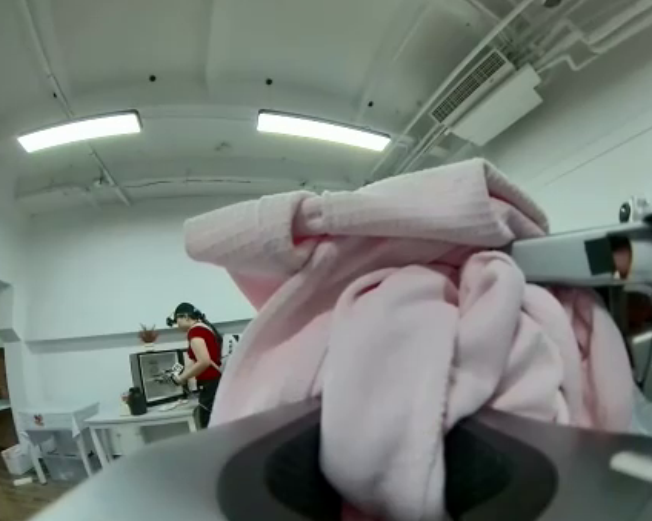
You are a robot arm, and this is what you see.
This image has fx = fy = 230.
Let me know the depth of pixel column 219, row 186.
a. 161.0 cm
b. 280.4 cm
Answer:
b. 280.4 cm
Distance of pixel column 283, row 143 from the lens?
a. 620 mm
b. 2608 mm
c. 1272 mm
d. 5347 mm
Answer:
b. 2608 mm
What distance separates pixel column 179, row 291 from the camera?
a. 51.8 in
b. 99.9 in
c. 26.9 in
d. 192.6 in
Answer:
b. 99.9 in
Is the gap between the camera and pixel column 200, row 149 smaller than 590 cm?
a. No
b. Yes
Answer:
b. Yes
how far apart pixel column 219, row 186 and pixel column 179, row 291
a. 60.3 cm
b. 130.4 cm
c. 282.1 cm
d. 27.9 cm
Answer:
b. 130.4 cm
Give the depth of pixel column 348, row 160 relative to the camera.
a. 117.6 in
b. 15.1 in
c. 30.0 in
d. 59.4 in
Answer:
a. 117.6 in
